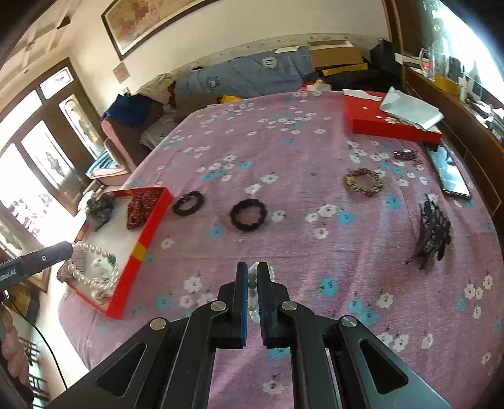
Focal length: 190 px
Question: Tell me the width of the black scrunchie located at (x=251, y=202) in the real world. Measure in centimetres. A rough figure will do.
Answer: 5 centimetres

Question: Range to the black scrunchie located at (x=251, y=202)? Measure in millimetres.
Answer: 300 millimetres

